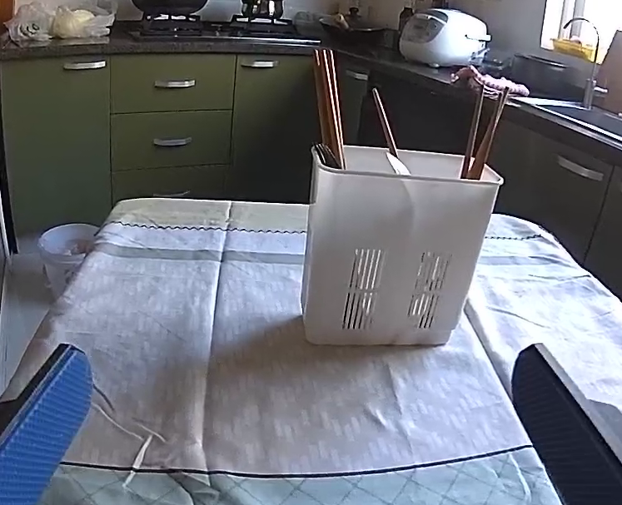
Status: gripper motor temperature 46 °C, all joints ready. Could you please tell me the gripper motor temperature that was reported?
46 °C
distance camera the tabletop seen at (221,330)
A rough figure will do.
about 430 millimetres
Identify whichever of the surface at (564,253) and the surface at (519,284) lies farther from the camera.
the surface at (564,253)
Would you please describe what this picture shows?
A white plastic holder with chopsticks and other utensils stands on a cloth-covered table, with green cabinets, a stove and a sink behind it and two gripper fingers in the foreground.
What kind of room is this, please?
A kitchen
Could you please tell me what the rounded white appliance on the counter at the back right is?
A rice cooker
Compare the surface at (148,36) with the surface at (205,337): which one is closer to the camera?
the surface at (205,337)
